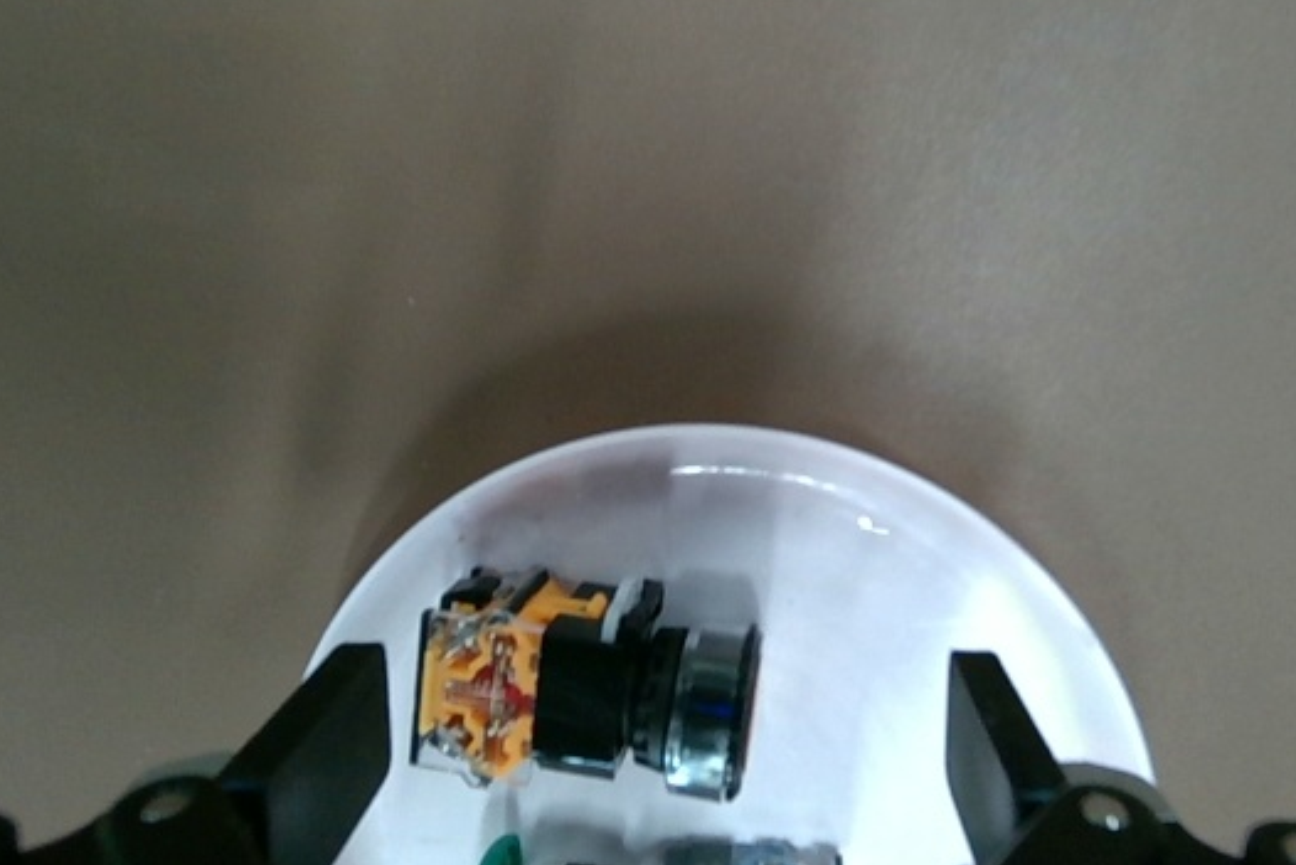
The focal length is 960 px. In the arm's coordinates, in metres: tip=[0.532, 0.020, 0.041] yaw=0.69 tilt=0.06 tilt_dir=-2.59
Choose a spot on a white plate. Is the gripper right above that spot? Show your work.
White plate: pixel (868, 575)
Going straight down, the gripper lands at: (699, 581)
Offset right in the picture: about 0.036 m
Offset up in the picture: about 0.001 m
Picture right, in the arm's axes = (cos(yaw), sin(yaw)) = (cos(0.69), sin(0.69)) = (0.771, 0.637)
Picture up, in the arm's axes = (-sin(yaw), cos(yaw)) = (-0.637, 0.771)
Move = offset right * picture right + offset up * picture up = 0.036 * (0.771, 0.637) + 0.001 * (-0.637, 0.771) = (0.027, 0.024) m
New position = tip + move = (0.532, 0.020) + (0.027, 0.024) = (0.559, 0.044) m
Length of the move = sqrt(0.027^2 + 0.024^2) = 0.036 m
Lined up (within 0.02 m)? 0.036 >= 0.02, so no
